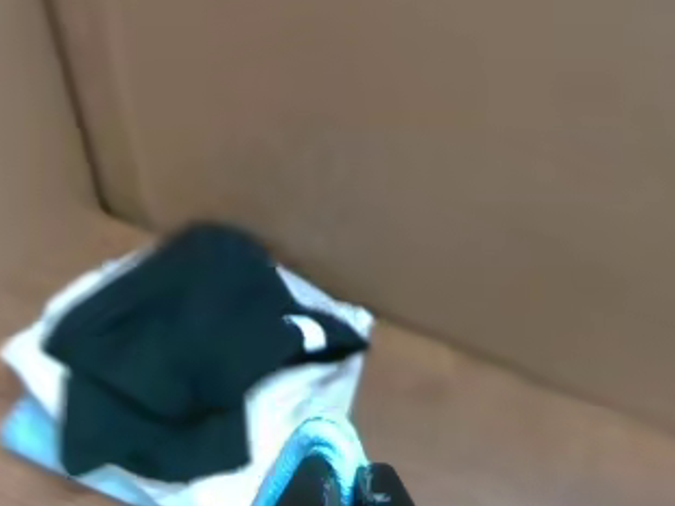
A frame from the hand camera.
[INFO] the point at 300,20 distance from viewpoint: 55.4 cm
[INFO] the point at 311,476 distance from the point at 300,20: 51.4 cm
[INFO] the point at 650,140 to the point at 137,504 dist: 52.5 cm
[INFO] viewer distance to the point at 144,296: 63.4 cm
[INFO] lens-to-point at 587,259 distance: 61.9 cm
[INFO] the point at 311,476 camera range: 8.6 cm
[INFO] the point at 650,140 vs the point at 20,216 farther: The point at 20,216
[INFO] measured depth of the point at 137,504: 63.4 cm
